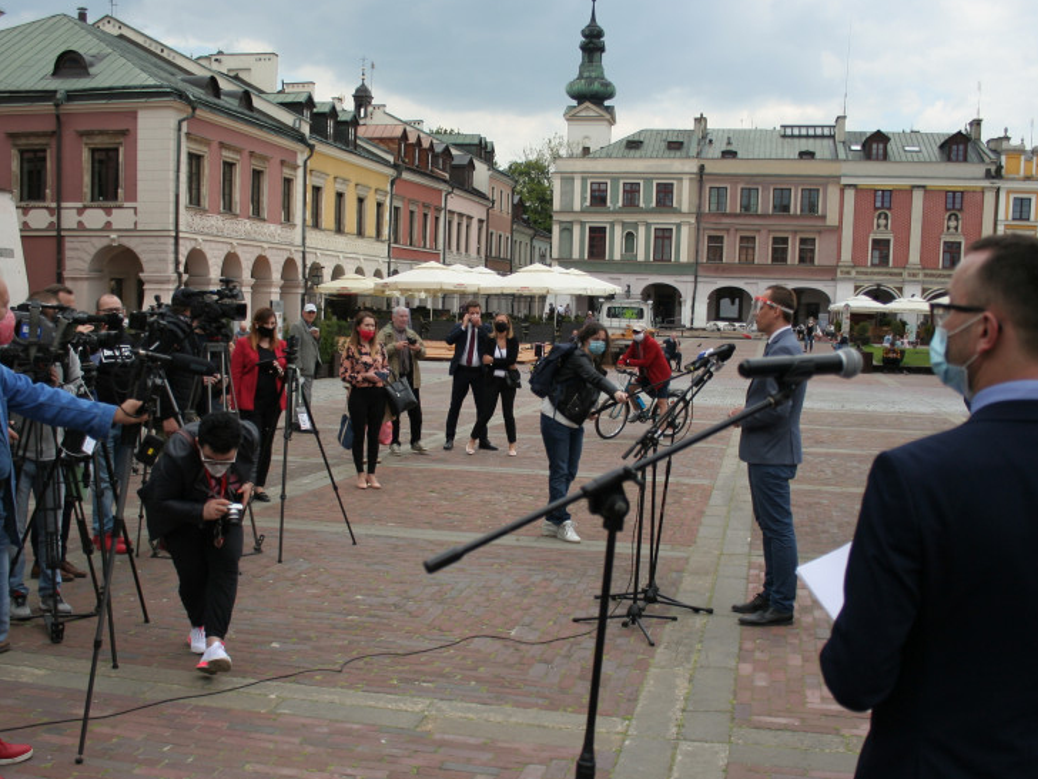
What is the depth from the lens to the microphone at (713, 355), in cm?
629.7
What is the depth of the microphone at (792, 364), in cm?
267.8
